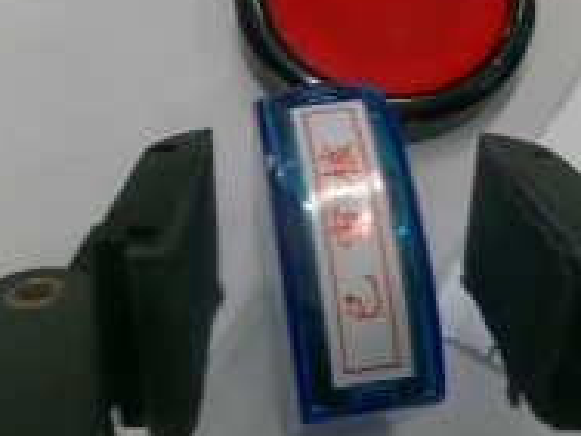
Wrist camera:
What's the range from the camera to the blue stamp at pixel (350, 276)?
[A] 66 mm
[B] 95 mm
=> [B] 95 mm
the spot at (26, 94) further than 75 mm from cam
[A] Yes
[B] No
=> [A] Yes
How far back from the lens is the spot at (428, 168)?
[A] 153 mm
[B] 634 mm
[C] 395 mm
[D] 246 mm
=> [A] 153 mm
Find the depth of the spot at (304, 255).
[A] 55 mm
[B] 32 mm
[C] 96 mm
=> [C] 96 mm
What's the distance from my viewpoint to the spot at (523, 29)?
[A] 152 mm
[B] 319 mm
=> [A] 152 mm
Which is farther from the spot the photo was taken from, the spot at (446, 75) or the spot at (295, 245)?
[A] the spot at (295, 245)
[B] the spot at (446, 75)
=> [B] the spot at (446, 75)
